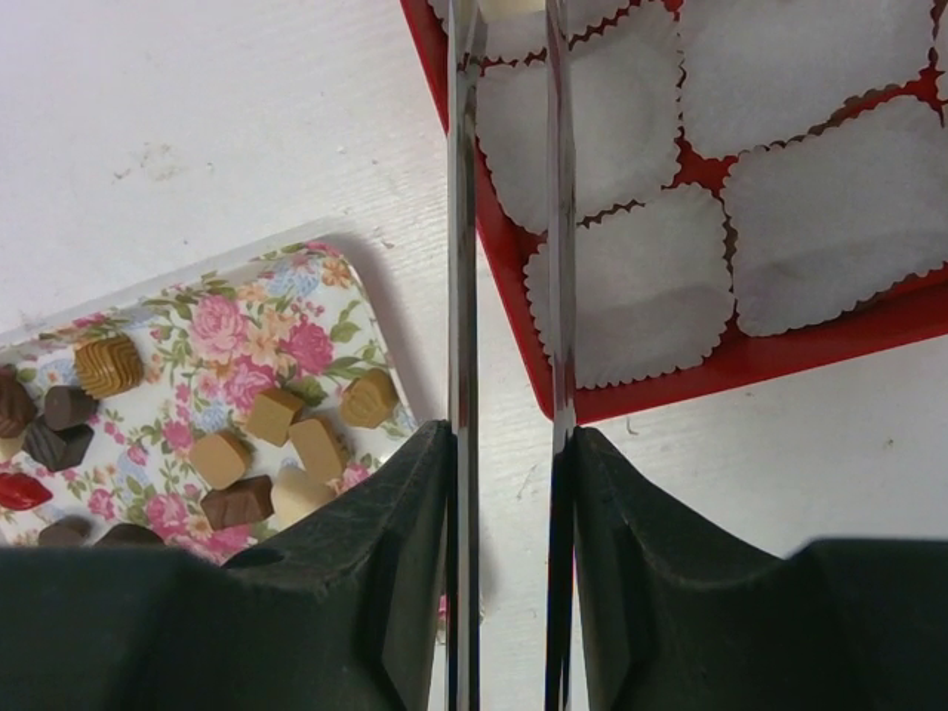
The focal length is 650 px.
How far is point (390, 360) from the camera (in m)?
0.290
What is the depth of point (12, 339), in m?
0.342
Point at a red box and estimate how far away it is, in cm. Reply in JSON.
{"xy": [935, 304], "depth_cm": 23.7}
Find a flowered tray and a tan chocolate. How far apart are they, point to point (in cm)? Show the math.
Flowered tray: at (262, 325), depth: about 31.2 cm
Tan chocolate: at (219, 455), depth: about 32.6 cm
Difference in the image plane: about 7.1 cm
Depth difference = 32.6 - 31.2 = 1.4 cm
Distance = sqrt(difference in the image plane^2 + depth difference^2) = sqrt(7.1^2 + 1.4^2) = 7.2 cm
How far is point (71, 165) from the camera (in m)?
0.307
